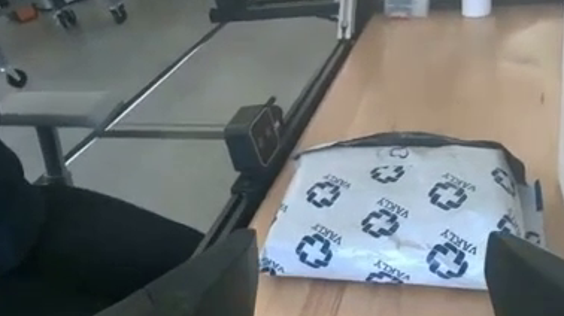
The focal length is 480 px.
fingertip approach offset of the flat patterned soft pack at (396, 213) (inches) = 7.5
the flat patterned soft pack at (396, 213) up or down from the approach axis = down
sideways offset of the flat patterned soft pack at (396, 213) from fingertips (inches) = 1.4 to the right
